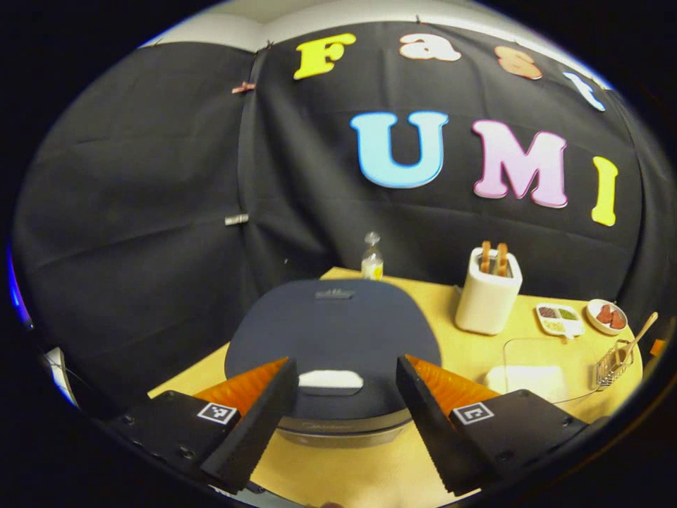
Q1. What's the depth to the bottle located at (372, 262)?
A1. 61.0 cm

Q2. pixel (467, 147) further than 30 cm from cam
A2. yes

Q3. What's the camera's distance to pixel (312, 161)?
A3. 76.1 cm

